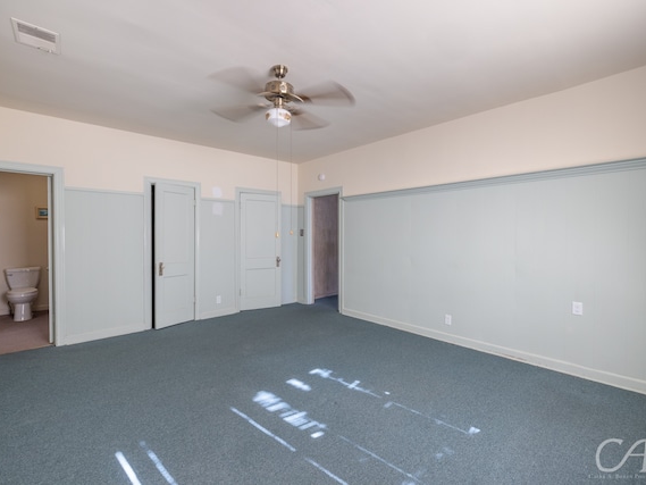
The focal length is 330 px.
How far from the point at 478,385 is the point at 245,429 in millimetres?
1982

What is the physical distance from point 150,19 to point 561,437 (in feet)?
12.3

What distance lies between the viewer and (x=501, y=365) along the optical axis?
3.32 metres

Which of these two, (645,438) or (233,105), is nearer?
(645,438)

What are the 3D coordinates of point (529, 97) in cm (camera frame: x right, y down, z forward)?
(204, -144, 331)

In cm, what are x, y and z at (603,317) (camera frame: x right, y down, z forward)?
(247, 66, 297)

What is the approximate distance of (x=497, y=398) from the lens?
265cm

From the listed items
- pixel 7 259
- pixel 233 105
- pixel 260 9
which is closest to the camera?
pixel 260 9

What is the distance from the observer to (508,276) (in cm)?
352

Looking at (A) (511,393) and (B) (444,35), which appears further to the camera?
(A) (511,393)

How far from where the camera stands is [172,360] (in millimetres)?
3323

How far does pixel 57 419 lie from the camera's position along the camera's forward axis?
223 cm

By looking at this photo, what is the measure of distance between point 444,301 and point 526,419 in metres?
1.78

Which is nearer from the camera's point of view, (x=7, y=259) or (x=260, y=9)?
(x=260, y=9)

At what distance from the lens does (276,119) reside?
2.60 m

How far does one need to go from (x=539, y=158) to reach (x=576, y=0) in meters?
1.59

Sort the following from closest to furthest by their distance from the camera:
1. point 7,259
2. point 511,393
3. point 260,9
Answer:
point 260,9 → point 511,393 → point 7,259

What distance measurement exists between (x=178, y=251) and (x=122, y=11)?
323 centimetres

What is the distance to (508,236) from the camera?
352 centimetres

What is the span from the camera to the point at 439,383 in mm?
2901

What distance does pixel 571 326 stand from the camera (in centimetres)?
314

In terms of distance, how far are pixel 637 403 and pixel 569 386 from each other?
1.35 ft

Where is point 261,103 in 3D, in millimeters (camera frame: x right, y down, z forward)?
(-621, -1392, 3248)
